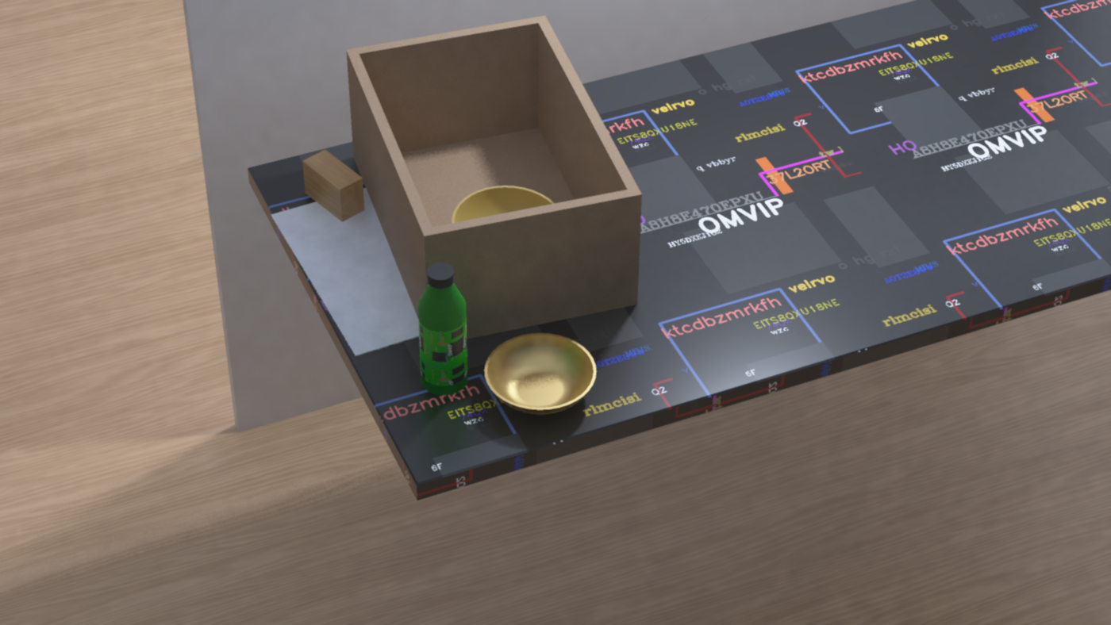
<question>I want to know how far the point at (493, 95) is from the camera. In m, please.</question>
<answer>2.93 meters</answer>
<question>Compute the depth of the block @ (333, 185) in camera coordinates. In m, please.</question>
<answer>2.81 meters</answer>
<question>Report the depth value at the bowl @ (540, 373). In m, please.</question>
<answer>2.63 meters</answer>
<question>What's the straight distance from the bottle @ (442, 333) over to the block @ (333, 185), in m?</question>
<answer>0.36 meters</answer>
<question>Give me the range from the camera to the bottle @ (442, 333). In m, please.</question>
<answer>2.54 meters</answer>
